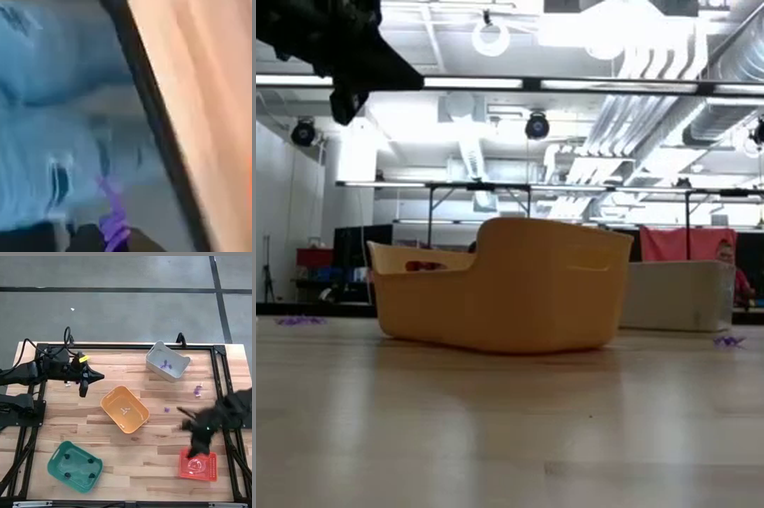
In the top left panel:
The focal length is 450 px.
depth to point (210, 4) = 12 inches
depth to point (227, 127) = 12 inches
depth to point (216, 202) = 13 inches
